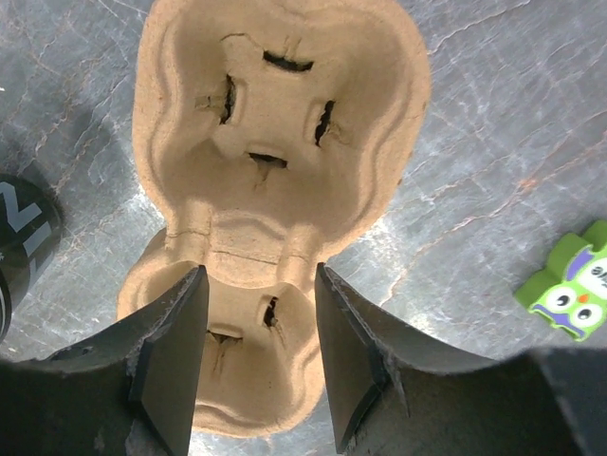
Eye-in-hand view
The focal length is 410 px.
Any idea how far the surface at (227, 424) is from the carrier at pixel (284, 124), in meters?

Around 0.155 m.

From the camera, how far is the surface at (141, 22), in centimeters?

Around 20.9 cm.

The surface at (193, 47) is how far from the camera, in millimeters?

Around 156 mm.

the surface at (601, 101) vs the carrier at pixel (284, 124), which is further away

The surface at (601, 101).

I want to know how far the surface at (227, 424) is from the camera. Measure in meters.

Around 0.209 m.

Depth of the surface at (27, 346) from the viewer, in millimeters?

Around 282 mm.

